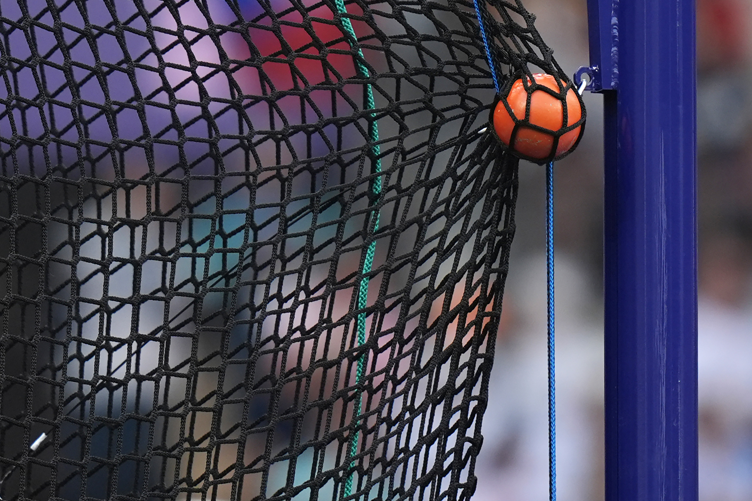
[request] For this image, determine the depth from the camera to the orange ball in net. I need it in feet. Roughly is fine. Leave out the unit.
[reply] 5
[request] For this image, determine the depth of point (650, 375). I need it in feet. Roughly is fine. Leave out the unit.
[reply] 5
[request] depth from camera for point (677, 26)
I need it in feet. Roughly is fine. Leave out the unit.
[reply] 5
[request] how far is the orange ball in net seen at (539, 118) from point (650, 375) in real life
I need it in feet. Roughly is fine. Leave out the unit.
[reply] 1
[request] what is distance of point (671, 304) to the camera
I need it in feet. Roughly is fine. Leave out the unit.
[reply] 5
